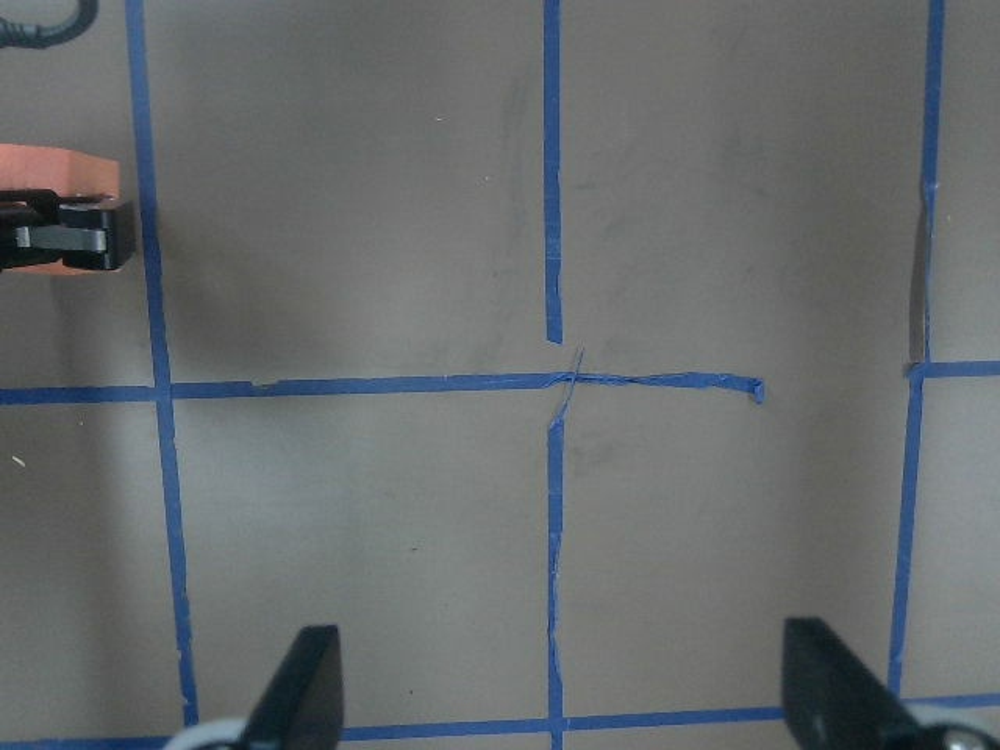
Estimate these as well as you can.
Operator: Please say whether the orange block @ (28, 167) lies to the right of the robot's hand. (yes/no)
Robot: no
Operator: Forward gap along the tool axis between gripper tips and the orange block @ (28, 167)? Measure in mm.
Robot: around 221 millimeters
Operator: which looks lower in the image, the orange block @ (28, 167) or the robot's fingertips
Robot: the robot's fingertips
